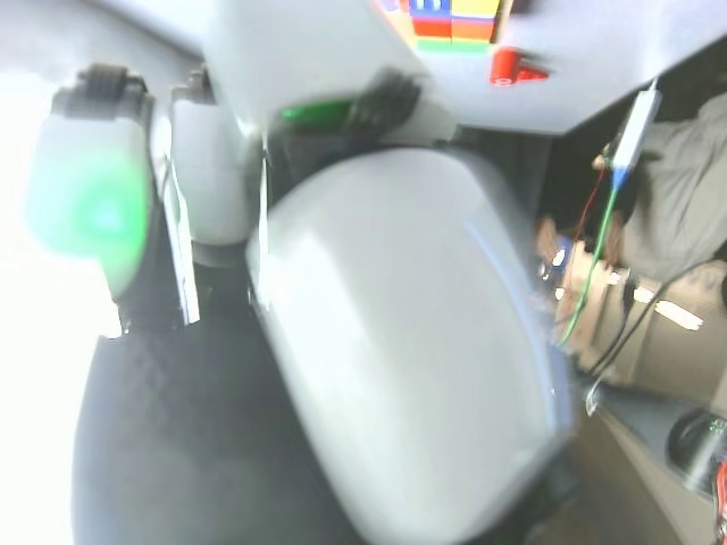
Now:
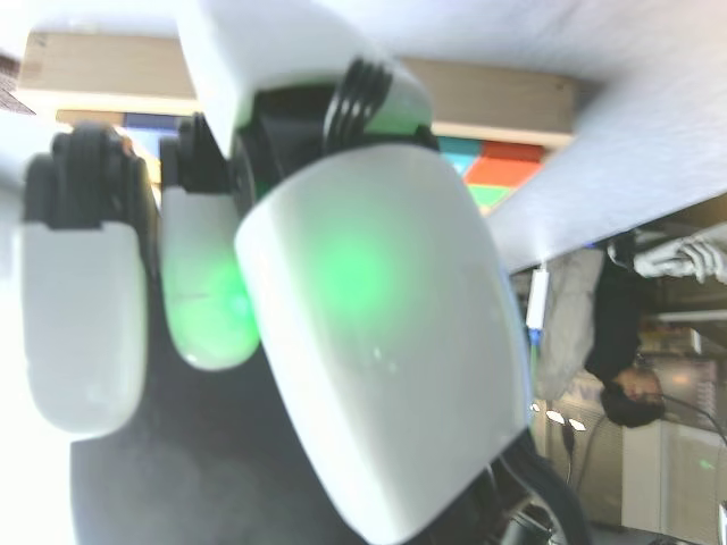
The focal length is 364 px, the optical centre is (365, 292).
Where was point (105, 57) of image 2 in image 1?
out of view
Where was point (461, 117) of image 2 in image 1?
out of view
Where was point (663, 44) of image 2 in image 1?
out of view
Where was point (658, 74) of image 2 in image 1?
out of view
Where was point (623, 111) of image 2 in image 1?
out of view
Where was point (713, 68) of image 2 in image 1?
out of view
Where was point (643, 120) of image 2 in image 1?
out of view
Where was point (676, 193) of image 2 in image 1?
out of view
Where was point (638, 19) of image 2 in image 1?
out of view
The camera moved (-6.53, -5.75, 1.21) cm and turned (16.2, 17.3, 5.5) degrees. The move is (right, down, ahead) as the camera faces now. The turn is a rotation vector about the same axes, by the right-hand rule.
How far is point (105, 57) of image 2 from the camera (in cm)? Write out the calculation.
Match in image 1: out of view, so can't triangulate
Depth ≈ 13.1 cm
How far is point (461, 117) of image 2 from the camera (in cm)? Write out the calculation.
Match in image 1: out of view, so can't triangulate
Depth ≈ 15.5 cm
